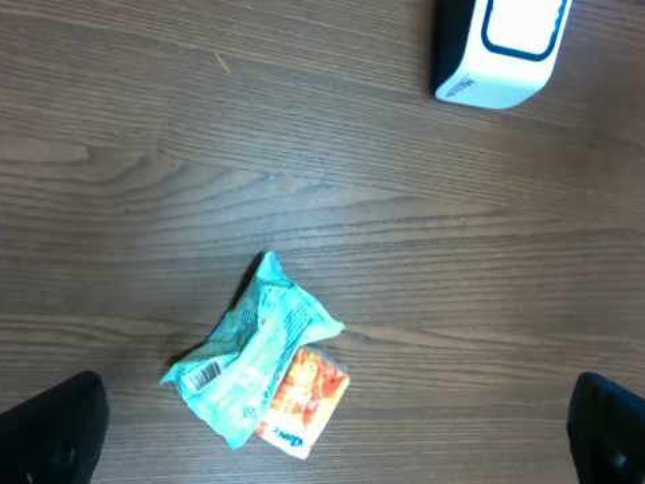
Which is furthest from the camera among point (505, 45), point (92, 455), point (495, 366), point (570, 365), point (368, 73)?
point (570, 365)

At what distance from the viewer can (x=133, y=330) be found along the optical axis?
32.9cm

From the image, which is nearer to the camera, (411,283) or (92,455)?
(92,455)

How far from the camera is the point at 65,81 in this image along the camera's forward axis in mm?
315

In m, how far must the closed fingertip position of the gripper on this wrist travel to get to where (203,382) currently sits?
0.253

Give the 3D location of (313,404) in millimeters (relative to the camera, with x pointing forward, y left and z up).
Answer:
(340, 7, -126)

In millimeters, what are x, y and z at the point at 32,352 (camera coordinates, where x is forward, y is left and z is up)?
(310, 205, -79)

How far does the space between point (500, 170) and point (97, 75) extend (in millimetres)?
359

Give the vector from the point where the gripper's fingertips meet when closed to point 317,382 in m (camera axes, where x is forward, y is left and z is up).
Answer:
(0.247, 0.004, -0.076)

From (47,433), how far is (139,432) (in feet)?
0.952

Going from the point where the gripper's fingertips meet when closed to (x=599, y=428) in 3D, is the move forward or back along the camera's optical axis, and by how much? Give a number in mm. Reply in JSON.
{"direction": "back", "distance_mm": 17}

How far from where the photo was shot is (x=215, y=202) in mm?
346

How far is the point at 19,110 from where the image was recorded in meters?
0.307

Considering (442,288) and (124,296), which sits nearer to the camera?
(124,296)

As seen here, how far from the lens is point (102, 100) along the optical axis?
323 millimetres

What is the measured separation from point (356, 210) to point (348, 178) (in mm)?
29

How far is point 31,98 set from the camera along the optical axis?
309 millimetres

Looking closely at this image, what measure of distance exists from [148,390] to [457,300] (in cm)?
27.8

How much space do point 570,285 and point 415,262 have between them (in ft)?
0.608

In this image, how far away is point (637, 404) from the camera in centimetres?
7.5

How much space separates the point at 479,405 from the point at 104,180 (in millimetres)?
385

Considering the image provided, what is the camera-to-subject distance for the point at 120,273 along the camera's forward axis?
326 millimetres

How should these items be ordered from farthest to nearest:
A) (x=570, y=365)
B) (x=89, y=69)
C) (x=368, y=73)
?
(x=570, y=365) → (x=368, y=73) → (x=89, y=69)

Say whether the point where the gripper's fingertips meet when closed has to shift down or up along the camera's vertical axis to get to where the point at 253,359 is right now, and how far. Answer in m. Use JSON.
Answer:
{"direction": "down", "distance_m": 0.053}

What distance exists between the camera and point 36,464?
7.6 centimetres

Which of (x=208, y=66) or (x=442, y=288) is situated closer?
(x=208, y=66)

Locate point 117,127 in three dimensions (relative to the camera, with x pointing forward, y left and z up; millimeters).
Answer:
(326, 152, 85)
